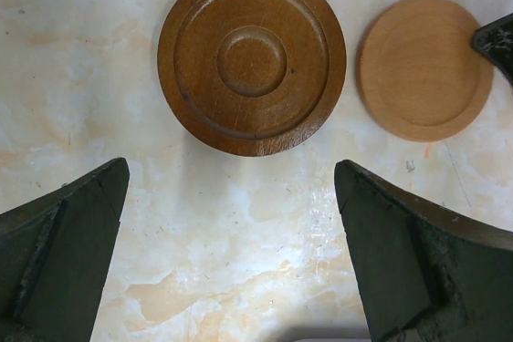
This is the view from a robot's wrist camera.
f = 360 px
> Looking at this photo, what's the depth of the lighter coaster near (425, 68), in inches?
8.6 inches.
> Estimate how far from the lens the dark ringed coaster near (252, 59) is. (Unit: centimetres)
Somewhere near 20.9 centimetres.
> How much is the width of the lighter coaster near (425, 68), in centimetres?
Roughly 7.8 centimetres.
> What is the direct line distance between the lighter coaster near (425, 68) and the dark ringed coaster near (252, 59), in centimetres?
Close to 10.8 centimetres.
